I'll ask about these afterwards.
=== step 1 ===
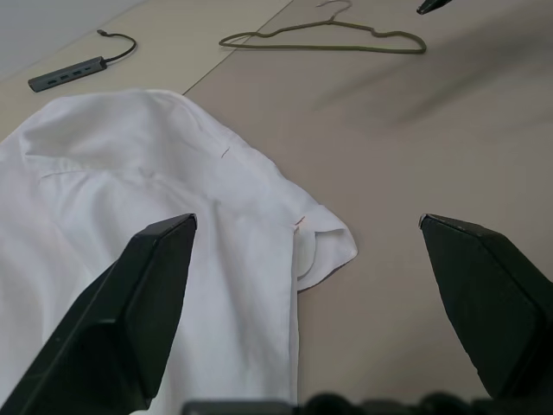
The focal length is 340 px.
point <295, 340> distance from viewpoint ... 19.4 centimetres.
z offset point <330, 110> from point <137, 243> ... 26.5 centimetres.
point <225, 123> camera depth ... 36.9 centimetres.
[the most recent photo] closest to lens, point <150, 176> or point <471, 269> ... Point <471, 269>.
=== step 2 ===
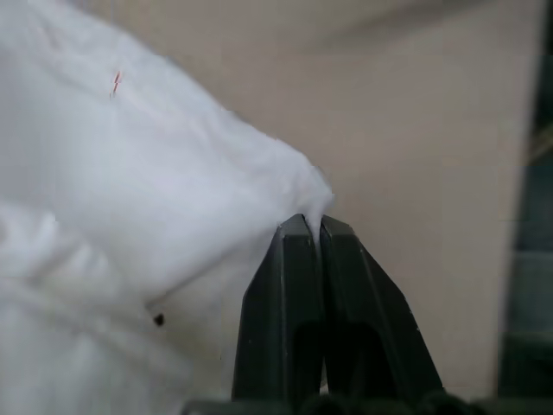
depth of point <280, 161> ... 10.4 centimetres.
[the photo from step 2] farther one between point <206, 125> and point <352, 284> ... Point <206, 125>.
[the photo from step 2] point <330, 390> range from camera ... 6.9 centimetres.
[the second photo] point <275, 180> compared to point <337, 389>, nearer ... Point <337, 389>.
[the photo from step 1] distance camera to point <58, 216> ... 23.7 centimetres.
